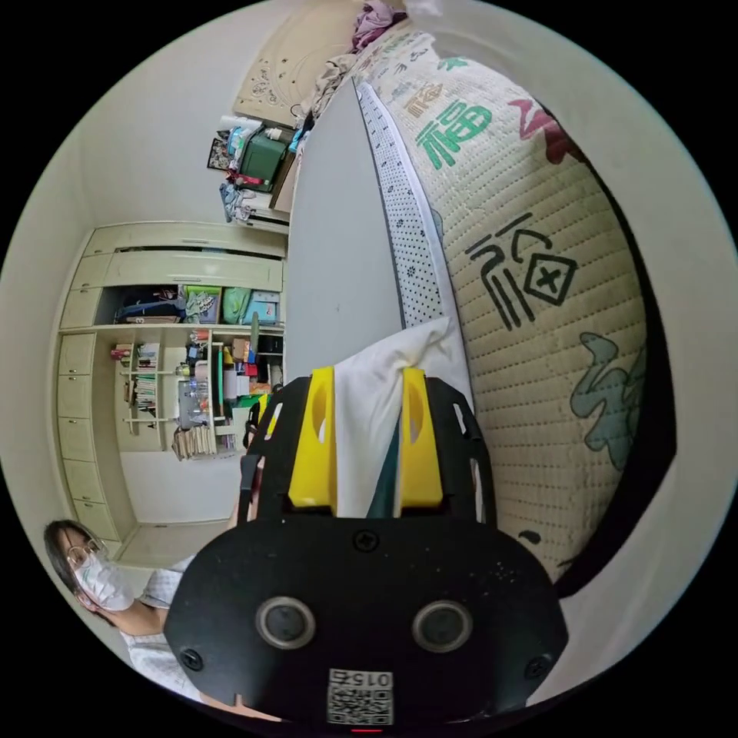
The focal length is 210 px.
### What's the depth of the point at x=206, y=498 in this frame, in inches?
Approximately 79.2 inches.

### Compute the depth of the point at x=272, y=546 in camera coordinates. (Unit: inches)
Approximately 1.6 inches.

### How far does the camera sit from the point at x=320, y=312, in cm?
Approximately 38.6 centimetres.

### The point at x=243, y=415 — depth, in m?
Approximately 2.101 metres.

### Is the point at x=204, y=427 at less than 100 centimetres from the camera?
No.

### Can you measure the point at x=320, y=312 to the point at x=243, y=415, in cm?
Approximately 220.9 centimetres.

